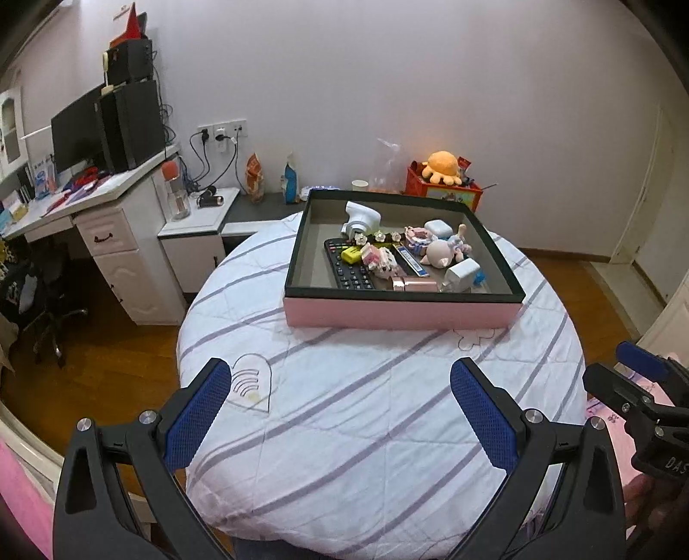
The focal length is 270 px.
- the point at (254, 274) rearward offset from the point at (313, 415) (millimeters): 131
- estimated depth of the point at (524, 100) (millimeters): 903
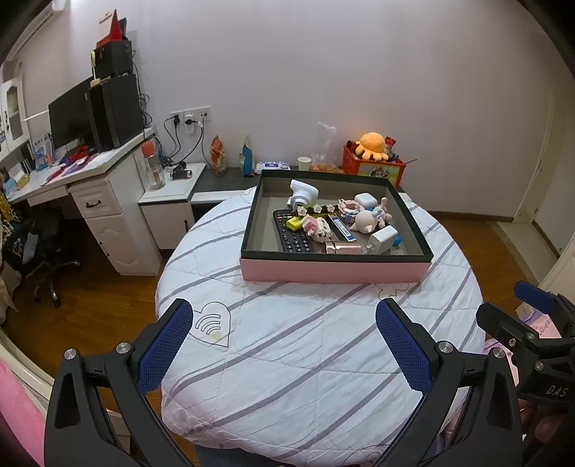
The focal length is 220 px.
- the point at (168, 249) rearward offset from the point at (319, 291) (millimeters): 911
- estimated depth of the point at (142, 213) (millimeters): 1017
